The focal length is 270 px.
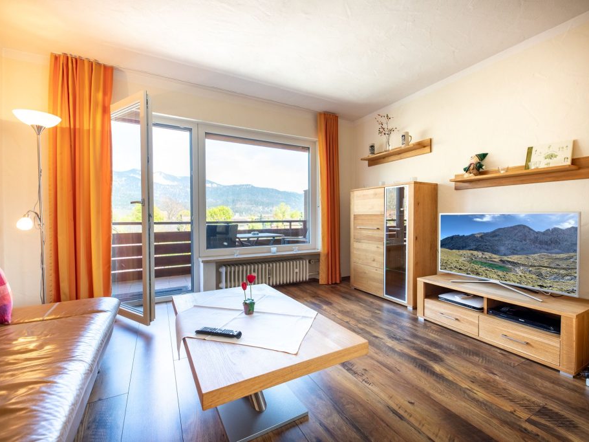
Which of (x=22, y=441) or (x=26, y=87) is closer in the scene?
(x=22, y=441)

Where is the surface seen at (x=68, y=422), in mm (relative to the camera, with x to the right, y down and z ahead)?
(-751, 668, 894)

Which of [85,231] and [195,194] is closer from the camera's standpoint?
[85,231]

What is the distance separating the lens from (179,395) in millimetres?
1540

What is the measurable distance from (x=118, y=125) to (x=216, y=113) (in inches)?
41.9

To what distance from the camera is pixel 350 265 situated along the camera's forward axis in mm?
3788

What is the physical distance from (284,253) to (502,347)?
2487mm

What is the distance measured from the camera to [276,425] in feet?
4.23

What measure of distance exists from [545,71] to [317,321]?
9.05 feet

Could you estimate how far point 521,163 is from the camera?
2.37m

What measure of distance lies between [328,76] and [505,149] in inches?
74.5

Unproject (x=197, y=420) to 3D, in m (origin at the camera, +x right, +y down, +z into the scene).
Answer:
(-0.49, 1.00, 1.34)

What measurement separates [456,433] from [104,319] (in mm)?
2046

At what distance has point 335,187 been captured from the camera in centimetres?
403

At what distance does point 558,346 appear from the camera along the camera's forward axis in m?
1.73

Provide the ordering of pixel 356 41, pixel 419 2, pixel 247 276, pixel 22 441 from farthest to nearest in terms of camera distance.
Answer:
1. pixel 356 41
2. pixel 419 2
3. pixel 247 276
4. pixel 22 441

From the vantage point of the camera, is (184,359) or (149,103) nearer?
(184,359)

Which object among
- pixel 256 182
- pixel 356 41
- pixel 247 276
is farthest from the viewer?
pixel 256 182

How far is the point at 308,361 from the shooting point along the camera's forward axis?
109 cm

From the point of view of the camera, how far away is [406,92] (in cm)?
329

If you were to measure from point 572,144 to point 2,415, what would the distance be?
3.48 m

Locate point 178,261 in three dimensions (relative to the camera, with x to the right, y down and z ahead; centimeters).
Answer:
(-161, 56, 372)

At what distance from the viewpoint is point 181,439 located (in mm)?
1224
